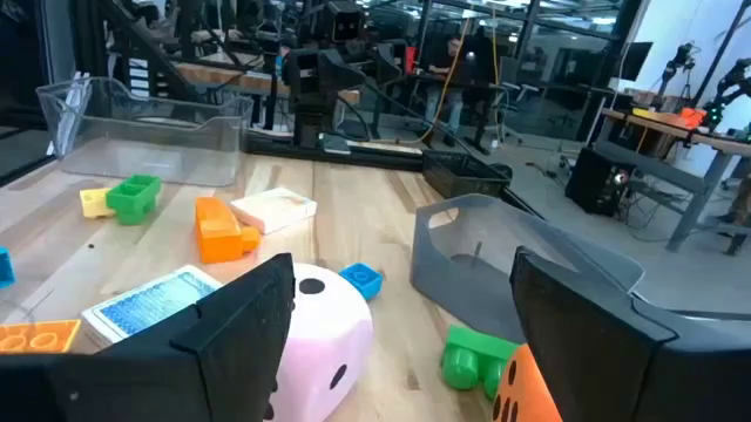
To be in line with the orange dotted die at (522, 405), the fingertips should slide 7.2 cm right.
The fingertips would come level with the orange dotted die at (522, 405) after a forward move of 6.3 cm.
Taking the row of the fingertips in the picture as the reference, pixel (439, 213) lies above it.
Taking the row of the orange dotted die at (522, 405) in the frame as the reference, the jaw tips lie above it.
